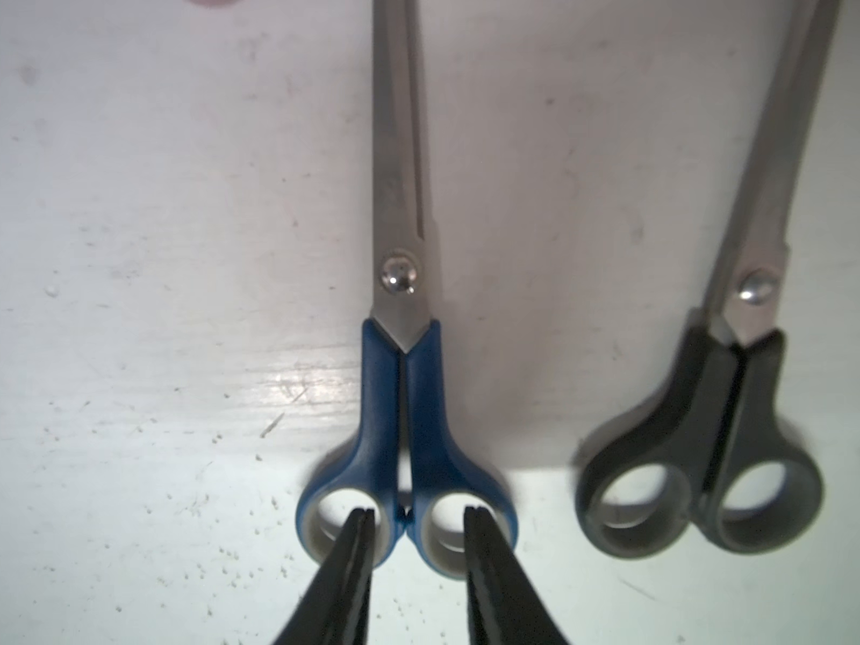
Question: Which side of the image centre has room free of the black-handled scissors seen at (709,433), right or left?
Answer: left

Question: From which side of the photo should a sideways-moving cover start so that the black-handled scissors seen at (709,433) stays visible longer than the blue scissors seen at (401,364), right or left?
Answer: left

